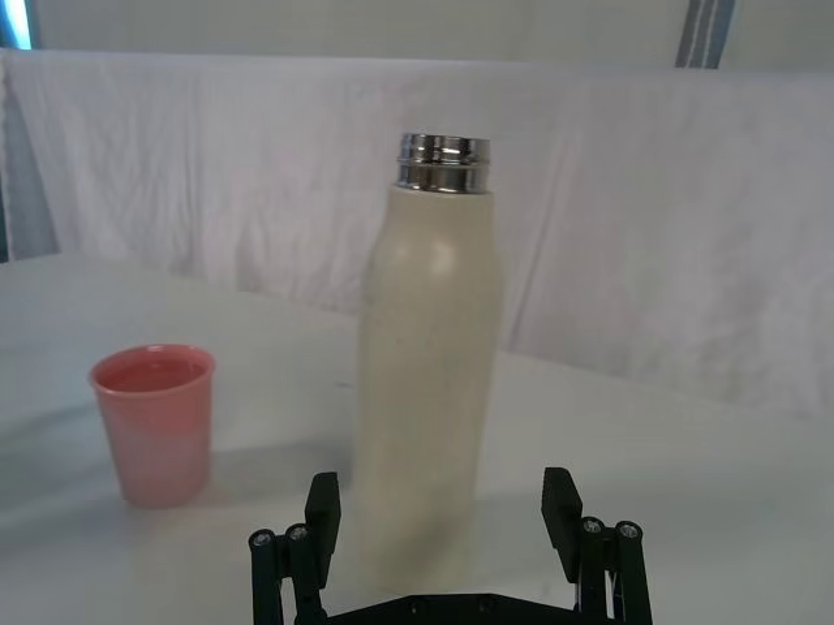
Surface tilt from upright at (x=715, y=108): 2 degrees
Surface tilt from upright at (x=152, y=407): 8 degrees
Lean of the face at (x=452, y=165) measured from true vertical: 11 degrees
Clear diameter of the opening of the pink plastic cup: 6 cm
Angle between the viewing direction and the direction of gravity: 71 degrees
